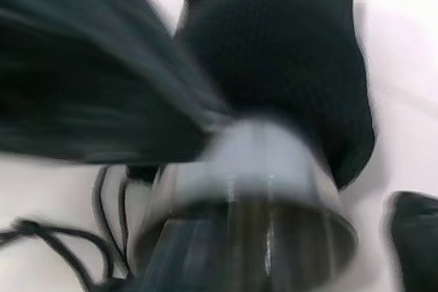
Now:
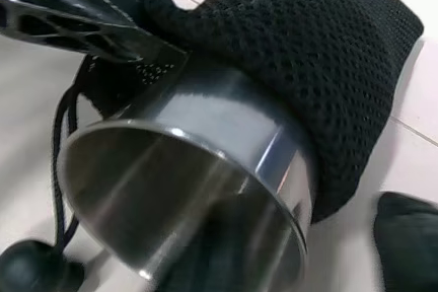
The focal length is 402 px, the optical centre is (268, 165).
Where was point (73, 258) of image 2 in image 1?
moved
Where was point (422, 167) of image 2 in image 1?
out of view
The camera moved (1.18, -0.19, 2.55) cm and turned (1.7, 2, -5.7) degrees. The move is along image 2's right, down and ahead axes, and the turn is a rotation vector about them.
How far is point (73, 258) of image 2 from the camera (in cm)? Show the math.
Same point in image 1: it moved, so can't triangulate
Estimated depth ≈ 11.5 cm
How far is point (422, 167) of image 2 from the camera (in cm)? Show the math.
Same point in image 1: out of view, so can't triangulate
Estimated depth ≈ 15.5 cm
